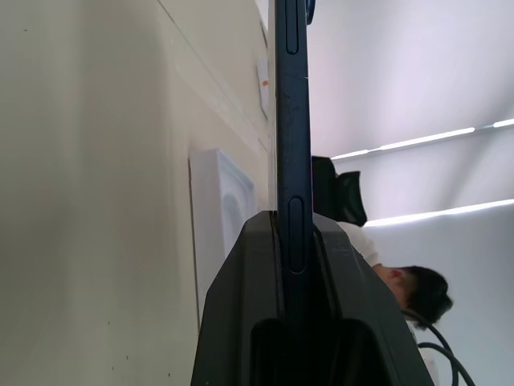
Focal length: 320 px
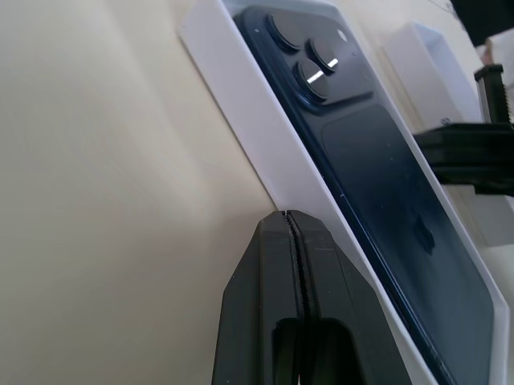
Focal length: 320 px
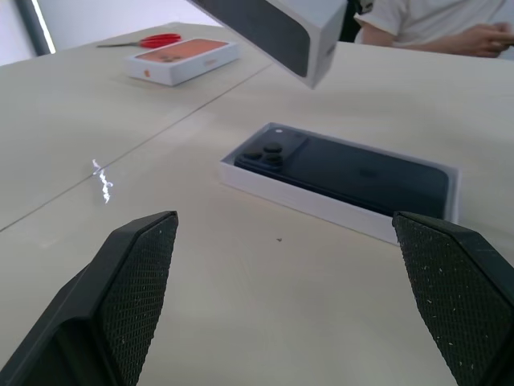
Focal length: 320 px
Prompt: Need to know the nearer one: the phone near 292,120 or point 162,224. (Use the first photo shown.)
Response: The phone near 292,120.

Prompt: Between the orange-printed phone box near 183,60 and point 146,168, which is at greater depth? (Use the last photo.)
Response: The orange-printed phone box near 183,60.

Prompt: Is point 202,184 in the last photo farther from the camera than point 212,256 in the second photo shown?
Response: Yes.

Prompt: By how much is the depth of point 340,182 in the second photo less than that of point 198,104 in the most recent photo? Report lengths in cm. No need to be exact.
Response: 30 centimetres.

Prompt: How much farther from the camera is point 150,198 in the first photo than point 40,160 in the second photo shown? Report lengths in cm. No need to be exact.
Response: 10 centimetres.

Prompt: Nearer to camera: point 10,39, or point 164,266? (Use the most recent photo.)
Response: Point 164,266.

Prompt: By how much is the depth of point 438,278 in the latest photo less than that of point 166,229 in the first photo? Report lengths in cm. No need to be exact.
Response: 10 centimetres.

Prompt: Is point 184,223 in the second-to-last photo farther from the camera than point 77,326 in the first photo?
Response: No.

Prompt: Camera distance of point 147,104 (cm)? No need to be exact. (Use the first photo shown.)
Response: 18 centimetres.

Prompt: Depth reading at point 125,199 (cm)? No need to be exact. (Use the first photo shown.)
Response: 15 centimetres.

